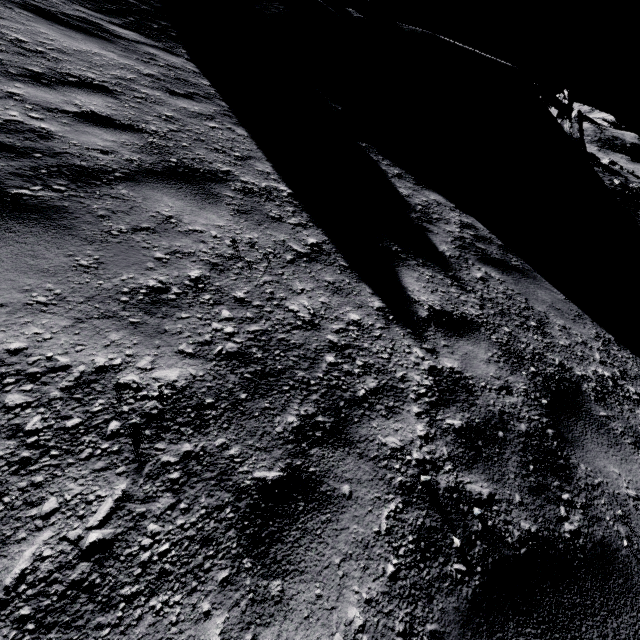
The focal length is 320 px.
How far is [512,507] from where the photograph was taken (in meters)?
1.85

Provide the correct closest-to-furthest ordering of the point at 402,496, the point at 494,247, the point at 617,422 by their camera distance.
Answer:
1. the point at 402,496
2. the point at 617,422
3. the point at 494,247

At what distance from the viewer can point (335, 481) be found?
1.58 m

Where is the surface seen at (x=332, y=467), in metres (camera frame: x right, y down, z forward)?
(0.06, 0.75, 1.63)

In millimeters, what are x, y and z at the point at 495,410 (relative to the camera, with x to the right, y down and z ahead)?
(1315, 678, 2398)

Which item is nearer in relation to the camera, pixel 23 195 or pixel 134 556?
pixel 134 556

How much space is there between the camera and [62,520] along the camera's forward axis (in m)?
1.13

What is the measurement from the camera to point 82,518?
3.77 ft

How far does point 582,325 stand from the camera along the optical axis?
430 centimetres

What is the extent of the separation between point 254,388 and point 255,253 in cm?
133

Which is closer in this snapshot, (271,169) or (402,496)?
(402,496)

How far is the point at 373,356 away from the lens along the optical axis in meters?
2.33

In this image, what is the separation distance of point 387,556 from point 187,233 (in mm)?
2496

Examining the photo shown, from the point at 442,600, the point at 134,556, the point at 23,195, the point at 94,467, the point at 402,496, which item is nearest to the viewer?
the point at 134,556

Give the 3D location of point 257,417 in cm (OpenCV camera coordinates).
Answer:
(-33, 51, 167)

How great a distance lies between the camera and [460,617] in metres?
1.37

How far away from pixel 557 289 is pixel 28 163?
21.2 feet

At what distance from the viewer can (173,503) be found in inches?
50.4

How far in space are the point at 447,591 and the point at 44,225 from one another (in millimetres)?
3056

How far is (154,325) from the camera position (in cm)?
185

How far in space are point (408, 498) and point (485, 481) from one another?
589 mm

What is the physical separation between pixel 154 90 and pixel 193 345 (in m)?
4.74

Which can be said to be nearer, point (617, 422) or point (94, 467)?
point (94, 467)
